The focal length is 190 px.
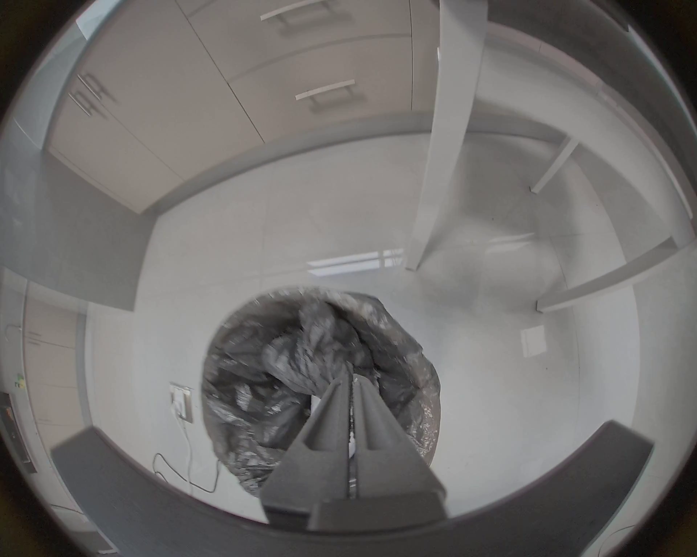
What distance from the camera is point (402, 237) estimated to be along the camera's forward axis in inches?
16.90

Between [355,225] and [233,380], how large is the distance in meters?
0.41

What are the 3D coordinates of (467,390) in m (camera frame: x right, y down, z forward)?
(0.244, 0.229, 0.310)

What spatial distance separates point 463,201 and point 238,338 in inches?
21.75

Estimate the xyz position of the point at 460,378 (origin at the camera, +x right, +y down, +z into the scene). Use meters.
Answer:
(0.229, 0.203, 0.321)

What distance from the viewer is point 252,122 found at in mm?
401

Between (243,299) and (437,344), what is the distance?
0.48 m

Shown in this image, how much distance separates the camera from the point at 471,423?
287 millimetres

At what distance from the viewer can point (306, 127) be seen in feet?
1.49

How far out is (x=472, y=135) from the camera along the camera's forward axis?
0.49m

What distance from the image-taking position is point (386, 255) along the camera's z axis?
0.42 metres

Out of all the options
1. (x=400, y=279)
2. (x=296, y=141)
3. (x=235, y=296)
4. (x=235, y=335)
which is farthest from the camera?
(x=296, y=141)

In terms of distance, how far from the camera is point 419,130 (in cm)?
52.1

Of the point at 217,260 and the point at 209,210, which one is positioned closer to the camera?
the point at 217,260

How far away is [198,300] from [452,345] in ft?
2.30

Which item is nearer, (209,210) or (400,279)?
(400,279)

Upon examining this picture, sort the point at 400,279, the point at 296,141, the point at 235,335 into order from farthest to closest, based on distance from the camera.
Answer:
the point at 296,141
the point at 400,279
the point at 235,335

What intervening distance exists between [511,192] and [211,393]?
75.4 cm

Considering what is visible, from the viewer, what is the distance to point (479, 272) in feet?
1.23

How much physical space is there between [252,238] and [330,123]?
41.1 centimetres

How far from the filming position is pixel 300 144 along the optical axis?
55.3cm

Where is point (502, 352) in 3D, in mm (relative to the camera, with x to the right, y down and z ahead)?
(331, 158, 316)

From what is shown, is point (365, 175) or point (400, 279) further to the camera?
point (365, 175)
